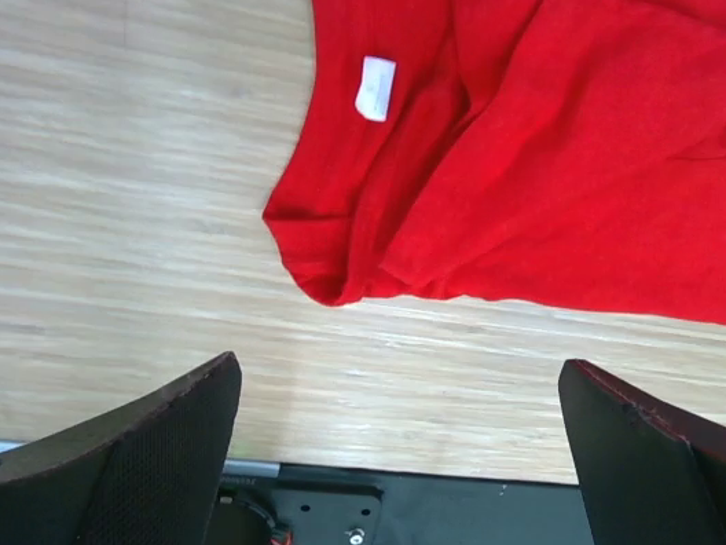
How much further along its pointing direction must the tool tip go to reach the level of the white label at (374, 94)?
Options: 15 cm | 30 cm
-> 15 cm
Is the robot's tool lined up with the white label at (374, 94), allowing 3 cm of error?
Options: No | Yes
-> Yes
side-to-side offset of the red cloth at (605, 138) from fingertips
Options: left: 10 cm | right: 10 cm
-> right: 10 cm
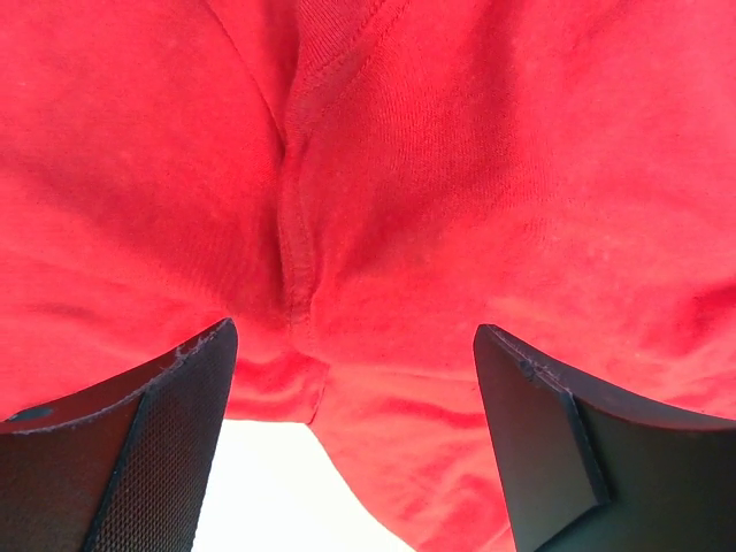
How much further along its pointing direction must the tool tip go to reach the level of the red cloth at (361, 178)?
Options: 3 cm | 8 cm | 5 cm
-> 5 cm
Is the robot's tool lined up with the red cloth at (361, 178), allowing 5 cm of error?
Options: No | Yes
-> Yes
